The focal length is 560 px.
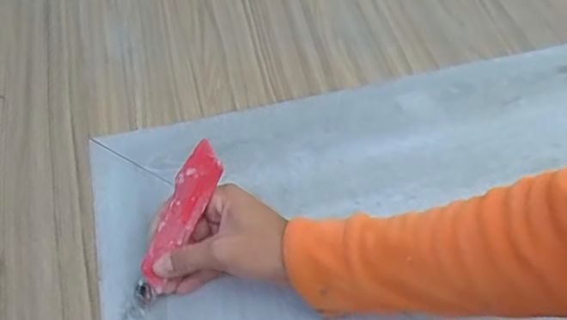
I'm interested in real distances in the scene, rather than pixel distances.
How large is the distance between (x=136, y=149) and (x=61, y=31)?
216 mm

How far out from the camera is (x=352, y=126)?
601 millimetres

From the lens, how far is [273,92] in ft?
2.088

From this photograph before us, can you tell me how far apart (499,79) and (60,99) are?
497 mm

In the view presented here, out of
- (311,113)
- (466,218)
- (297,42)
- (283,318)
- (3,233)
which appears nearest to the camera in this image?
(466,218)

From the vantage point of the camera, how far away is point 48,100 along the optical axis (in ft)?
2.051

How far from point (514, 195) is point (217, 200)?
0.236 meters

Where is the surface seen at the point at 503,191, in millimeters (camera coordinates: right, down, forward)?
(150, 21, 381)

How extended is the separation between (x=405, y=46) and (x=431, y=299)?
1.159 ft

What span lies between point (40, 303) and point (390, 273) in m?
0.310

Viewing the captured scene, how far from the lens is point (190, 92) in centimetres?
63.9

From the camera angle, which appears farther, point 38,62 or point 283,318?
point 38,62

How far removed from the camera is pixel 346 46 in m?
0.670

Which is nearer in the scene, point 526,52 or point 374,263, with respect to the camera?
point 374,263

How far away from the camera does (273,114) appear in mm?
613

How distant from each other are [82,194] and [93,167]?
1.28 inches

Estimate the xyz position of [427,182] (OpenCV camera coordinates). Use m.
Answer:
(0.146, 0.023, 0.565)

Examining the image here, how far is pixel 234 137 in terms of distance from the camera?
593mm

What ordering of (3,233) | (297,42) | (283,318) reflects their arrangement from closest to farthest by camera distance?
(283,318) < (3,233) < (297,42)

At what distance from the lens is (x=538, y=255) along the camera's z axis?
34.9cm

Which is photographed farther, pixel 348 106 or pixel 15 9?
pixel 15 9

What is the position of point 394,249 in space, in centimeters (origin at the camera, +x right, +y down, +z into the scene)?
(8.1, 6.4, 40.5)

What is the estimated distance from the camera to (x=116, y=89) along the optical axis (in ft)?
2.099
